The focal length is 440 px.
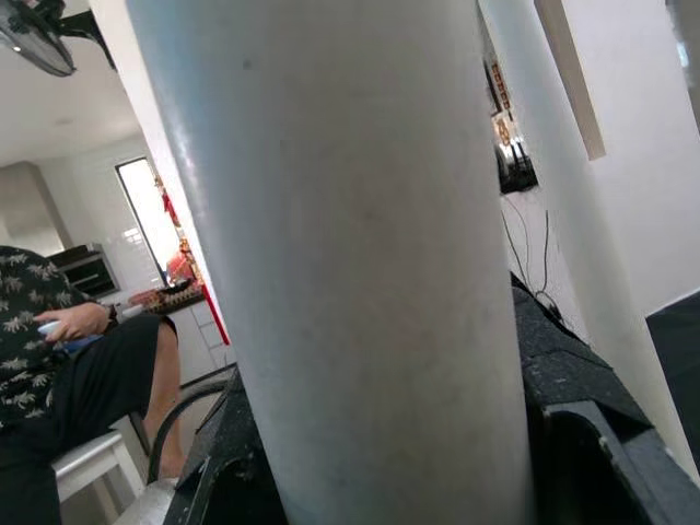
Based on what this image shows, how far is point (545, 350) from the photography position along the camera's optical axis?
67mm

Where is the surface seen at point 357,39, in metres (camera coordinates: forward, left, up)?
(0.050, -0.001, 0.025)

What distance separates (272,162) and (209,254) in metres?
0.017

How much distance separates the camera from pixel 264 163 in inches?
2.12

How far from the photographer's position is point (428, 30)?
0.053 m

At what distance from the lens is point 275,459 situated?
0.193 feet

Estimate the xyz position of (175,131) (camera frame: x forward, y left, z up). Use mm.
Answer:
(60, 24, 17)

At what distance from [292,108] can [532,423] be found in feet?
0.170

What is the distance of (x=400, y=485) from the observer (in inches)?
2.13

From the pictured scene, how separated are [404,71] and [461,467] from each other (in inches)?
1.91

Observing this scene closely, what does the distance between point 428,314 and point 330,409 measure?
0.66 inches

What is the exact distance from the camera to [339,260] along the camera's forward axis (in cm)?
5.5

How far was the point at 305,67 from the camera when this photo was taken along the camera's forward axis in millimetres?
50

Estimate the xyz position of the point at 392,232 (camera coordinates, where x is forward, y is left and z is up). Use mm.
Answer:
(55, -5, 3)

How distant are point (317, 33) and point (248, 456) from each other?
0.054 m

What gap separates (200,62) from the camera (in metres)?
0.054

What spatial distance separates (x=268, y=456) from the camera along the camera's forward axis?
0.198 feet
